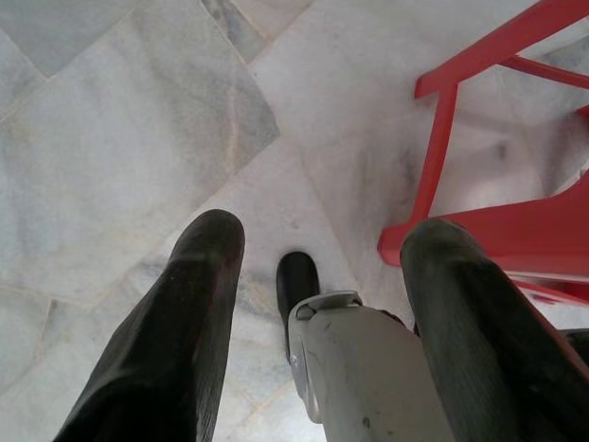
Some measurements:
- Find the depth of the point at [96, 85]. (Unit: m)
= 0.646
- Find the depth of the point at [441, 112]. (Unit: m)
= 0.550
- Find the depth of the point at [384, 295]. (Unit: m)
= 0.658
